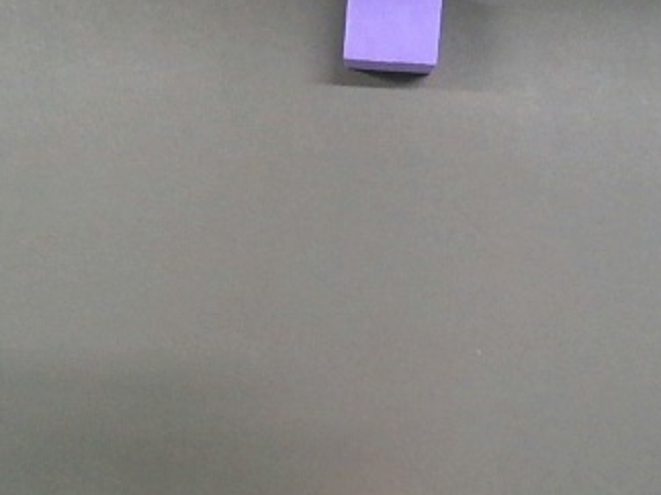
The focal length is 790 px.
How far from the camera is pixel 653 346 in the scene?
0.58m

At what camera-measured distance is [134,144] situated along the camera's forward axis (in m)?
0.59

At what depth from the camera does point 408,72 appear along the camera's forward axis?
0.57m

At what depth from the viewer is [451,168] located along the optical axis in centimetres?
57.9

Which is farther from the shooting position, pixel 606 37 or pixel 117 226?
pixel 117 226

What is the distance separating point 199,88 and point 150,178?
76mm

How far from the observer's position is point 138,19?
22.94 inches

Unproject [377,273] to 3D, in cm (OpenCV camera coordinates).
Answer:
(3.5, 1.9, 59.1)

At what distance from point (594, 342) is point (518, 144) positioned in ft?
0.52

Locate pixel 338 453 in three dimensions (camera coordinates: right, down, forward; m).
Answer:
(0.007, 0.159, 0.609)

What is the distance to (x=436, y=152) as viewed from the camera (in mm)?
579

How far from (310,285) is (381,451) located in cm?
14.0

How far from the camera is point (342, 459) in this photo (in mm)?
609

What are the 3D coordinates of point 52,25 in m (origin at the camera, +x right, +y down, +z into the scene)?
(-0.205, -0.163, 0.588)

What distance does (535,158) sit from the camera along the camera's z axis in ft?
1.88

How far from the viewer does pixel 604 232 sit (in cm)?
57.7

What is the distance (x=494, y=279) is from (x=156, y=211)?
25.7 centimetres

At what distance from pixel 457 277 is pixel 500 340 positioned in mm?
58

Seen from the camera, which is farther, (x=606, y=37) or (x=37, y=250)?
(x=37, y=250)

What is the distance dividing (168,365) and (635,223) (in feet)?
1.20
